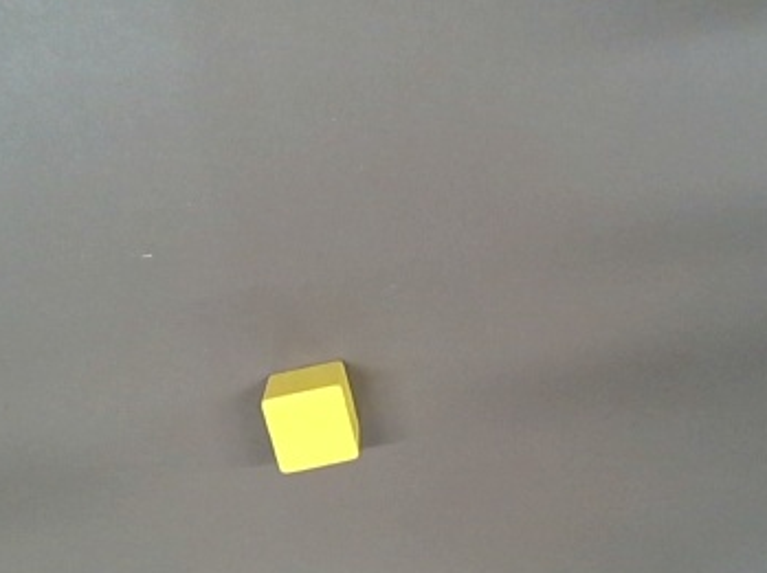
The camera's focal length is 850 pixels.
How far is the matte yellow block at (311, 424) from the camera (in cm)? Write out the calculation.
Physical size ≈ 6.2 cm
Edges: (301, 370), (320, 467)
Apparent size = sqrt((320 - 301)^2 + (467 - 370)^2) = 99 px
Distance = focal length * physical size / apparent size = 850 * 6.2 / 99 = 53.2 cm
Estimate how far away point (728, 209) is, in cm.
52.2
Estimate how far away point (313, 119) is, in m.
0.506
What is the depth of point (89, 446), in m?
0.569
